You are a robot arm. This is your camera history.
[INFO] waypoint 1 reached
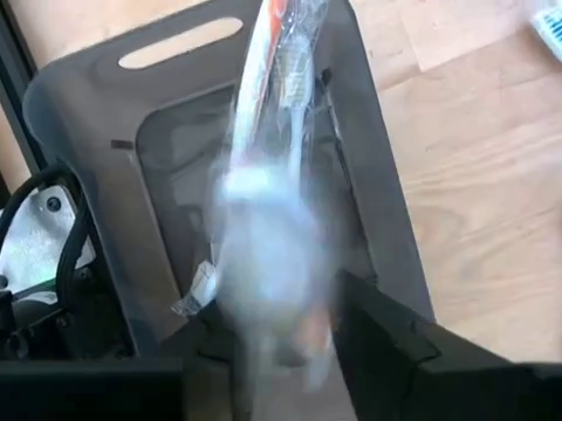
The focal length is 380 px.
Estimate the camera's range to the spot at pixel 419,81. 212mm
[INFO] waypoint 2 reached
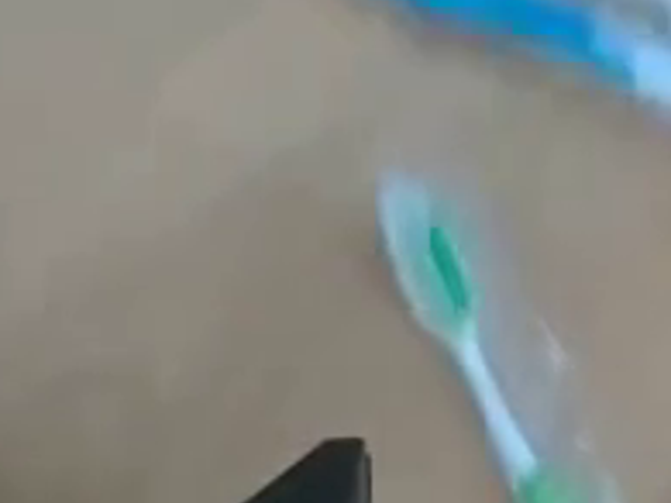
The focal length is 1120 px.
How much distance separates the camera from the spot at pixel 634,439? 236mm
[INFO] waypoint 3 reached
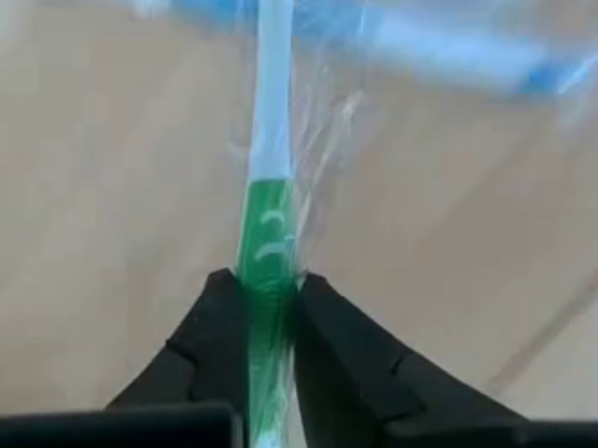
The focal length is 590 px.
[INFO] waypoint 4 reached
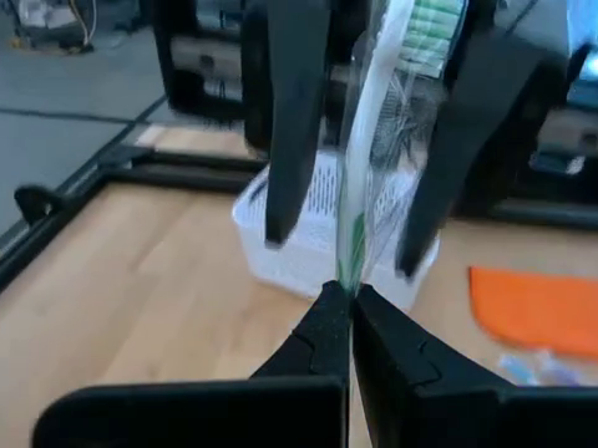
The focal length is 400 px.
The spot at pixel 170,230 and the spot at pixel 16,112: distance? 2934mm
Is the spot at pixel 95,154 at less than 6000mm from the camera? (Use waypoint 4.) Yes
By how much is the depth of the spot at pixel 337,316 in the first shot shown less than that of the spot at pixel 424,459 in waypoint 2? 136mm
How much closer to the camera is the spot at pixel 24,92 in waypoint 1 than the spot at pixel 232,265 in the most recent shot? 237mm
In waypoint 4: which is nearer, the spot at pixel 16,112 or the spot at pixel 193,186 The spot at pixel 193,186
